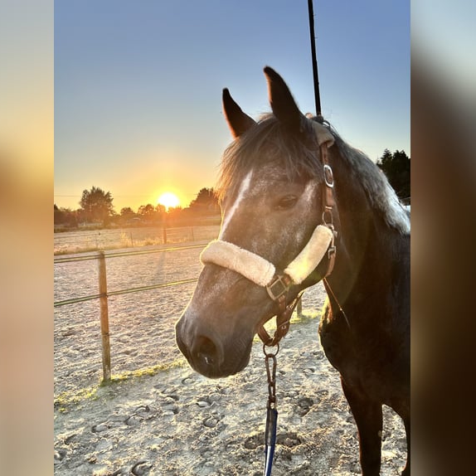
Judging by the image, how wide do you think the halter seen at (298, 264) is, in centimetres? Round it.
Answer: 26 cm, roughly.
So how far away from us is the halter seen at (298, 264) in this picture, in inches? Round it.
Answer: Depth: 34 in.
